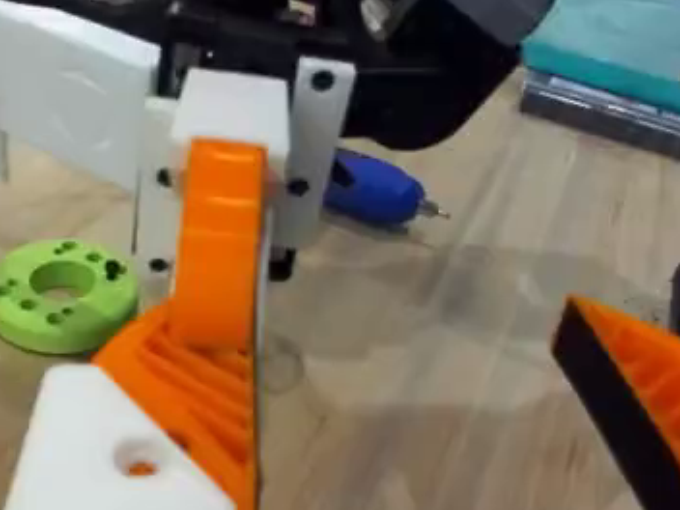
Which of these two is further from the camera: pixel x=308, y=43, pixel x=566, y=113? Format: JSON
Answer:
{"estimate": "pixel x=566, y=113"}
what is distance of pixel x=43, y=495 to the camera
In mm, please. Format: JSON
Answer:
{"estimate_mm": 117}
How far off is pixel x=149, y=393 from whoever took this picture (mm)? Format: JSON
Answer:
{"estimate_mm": 149}
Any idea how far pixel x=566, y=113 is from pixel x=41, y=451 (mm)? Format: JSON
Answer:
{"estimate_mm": 760}
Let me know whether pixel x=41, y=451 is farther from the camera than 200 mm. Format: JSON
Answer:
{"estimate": false}
